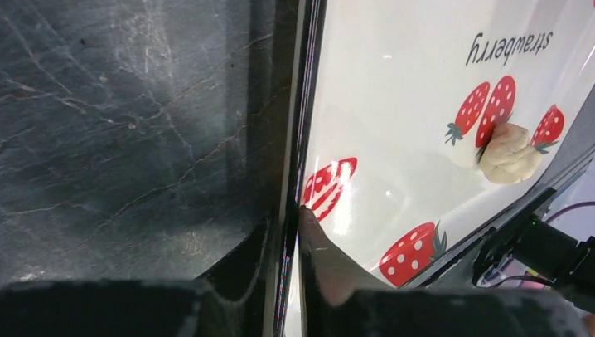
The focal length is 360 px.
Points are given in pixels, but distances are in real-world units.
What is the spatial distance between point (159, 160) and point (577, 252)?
0.52 m

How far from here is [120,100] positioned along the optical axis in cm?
9.1

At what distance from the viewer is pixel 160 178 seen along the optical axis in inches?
4.32

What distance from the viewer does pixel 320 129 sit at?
0.463 feet

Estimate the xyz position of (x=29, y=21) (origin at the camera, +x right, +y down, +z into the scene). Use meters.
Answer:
(-0.055, -0.030, 0.072)

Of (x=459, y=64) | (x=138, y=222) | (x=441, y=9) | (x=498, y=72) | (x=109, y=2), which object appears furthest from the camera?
(x=498, y=72)

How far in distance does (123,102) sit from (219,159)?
0.04 meters

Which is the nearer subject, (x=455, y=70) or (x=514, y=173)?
(x=455, y=70)

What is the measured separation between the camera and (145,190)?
10.9 cm

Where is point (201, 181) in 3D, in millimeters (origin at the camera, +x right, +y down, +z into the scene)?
(-32, 4, 120)

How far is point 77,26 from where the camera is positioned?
7.8cm

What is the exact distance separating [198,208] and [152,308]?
0.313 feet

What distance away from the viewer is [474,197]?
30.5 cm

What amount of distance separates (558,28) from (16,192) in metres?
0.31

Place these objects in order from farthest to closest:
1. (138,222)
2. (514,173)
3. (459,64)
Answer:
(514,173), (459,64), (138,222)

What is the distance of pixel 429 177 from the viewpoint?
22.8 centimetres

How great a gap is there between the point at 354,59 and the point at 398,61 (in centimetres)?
2.8

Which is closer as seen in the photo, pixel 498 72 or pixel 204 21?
pixel 204 21

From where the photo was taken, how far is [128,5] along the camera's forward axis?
8.2 centimetres

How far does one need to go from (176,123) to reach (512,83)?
23.0 cm

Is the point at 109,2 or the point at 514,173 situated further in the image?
the point at 514,173

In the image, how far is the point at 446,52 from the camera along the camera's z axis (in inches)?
6.80

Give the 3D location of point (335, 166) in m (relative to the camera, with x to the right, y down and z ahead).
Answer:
(0.016, -0.001, 0.158)
